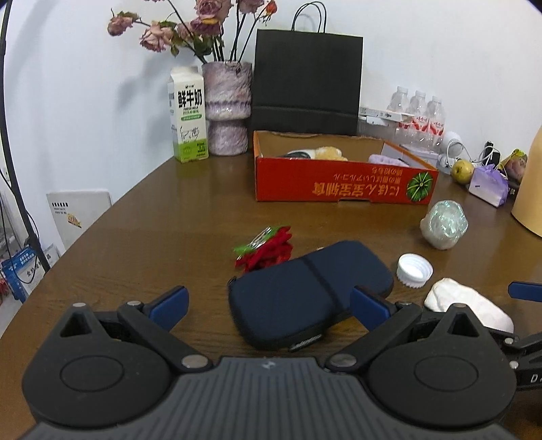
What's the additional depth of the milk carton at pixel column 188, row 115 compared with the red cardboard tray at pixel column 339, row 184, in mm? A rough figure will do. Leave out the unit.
146
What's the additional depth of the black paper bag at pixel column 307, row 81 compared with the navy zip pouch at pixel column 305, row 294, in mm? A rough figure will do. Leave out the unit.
329
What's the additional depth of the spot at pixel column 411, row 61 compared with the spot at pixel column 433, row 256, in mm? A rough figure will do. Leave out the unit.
258
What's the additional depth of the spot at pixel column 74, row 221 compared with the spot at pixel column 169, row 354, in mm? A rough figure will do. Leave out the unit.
826
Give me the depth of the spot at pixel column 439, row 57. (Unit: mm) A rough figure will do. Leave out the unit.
507
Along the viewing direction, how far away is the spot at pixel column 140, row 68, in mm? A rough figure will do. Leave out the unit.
593
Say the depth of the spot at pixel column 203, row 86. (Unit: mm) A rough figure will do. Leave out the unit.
512
